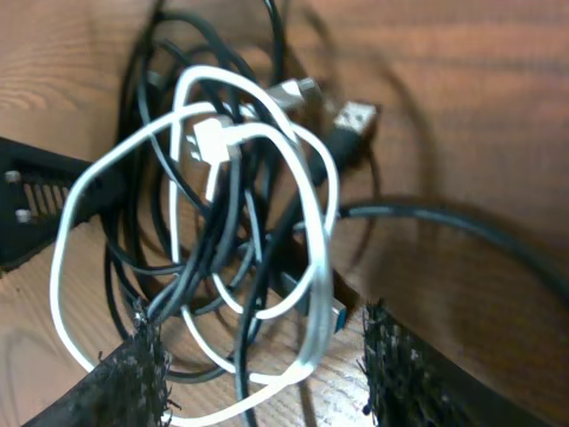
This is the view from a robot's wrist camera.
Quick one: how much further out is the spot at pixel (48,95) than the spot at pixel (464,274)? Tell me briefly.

Around 0.254 m, I think.

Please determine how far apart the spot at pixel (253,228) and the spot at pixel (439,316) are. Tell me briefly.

Around 0.074 m.

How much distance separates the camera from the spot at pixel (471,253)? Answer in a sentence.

The camera is 0.116 m from the spot at pixel (471,253).

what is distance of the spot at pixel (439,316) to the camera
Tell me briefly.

Maybe 0.118 m.

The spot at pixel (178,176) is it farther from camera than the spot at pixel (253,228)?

yes

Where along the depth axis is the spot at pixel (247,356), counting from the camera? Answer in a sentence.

Its depth is about 0.157 m.

